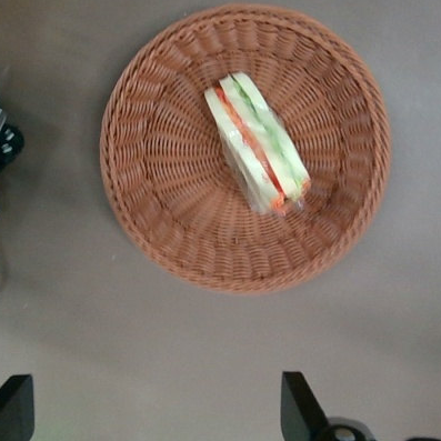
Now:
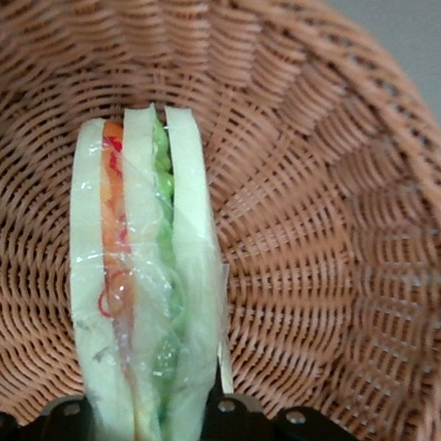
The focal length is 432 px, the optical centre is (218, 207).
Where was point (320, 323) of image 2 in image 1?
[327, 142]
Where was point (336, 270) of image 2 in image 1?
[325, 114]
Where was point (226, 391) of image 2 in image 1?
on the gripper
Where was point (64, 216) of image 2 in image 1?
[199, 134]
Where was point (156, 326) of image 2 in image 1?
[257, 138]
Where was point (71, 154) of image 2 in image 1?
[194, 105]
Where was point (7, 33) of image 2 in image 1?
[160, 64]
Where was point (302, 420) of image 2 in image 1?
on the gripper
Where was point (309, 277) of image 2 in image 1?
[314, 122]
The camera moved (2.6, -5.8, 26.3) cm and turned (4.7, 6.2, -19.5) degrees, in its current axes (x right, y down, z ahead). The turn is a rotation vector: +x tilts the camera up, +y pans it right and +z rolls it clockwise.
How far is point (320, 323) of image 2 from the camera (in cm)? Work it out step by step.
In image 1: (327, 142)
Lens distortion: small
Corrected for the turn = (327, 142) rotated by (-4.7, -6.2, 19.5) degrees = (288, 209)
Disparity in y = 209 - 323 = -114 px
Pixels from centre = 209 - 207 = 2 px
Depth = (focal length · move down - pixels from centre · move ahead) / disparity = (432 · (-5.8) - 2 · 26.3) / (-114) = (-2505.6 - 52.6) / (-114) = -2558.2 / (-114) = 22.4 cm
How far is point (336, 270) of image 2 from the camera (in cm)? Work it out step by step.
In image 1: (325, 114)
Lens distortion: small
Corrected for the turn = (325, 114) rotated by (-4.7, -6.2, 19.5) degrees = (294, 183)
Disparity in y = 183 - 270 = -87 px
Pixels from centre = 183 - 207 = -24 px
Depth = (focal length · move down - pixels from centre · move ahead) / disparity = (432 · (-5.8) - (-24) · 26.3) / (-87) = (-2505.6 - (-631.2)) / (-87) = -1874.4 / (-87) = 21.5 cm
